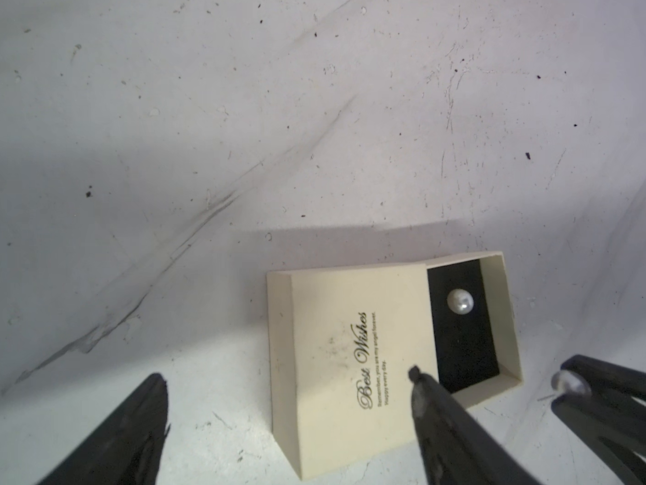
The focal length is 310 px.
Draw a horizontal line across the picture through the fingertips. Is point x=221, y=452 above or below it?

Below.

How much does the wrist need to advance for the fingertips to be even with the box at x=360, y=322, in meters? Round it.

0.05

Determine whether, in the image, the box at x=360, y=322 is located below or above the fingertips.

Above.

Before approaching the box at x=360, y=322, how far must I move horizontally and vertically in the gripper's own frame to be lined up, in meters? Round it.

right 0.03 and down 0.02

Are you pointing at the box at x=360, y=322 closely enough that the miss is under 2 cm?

No.

